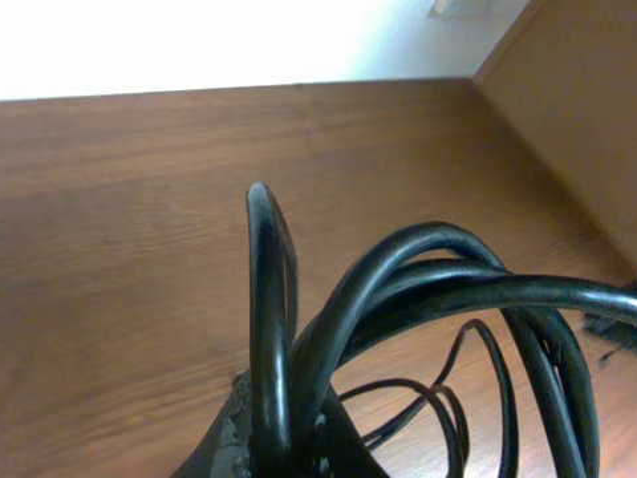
Operator: distance from camera to the surface at (215, 352)? [cm] Reply in plain English.
Robot: Looking through the camera, the surface at (215, 352) is about 42.3 cm away.
Operator: Figure out whether the surface at (519, 406) or the surface at (352, 193) is nearer the camera. Reply in plain English.
Robot: Depth-wise, of the surface at (352, 193) and the surface at (519, 406), the nearer is the surface at (519, 406).
Operator: depth from camera for the surface at (40, 86)
[cm] Reply in plain English.
Robot: Judging by eye, the surface at (40, 86) is 50.3 cm from the camera.
Operator: What's the depth to the surface at (17, 432)? [cm] Reply in plain English.
Robot: The picture puts the surface at (17, 432) at a depth of 32.9 cm.
Operator: Along the viewing direction, how far away is the surface at (293, 126)? [cm] Reply in plain English.
Robot: The z-distance from the camera to the surface at (293, 126) is 65.2 cm.
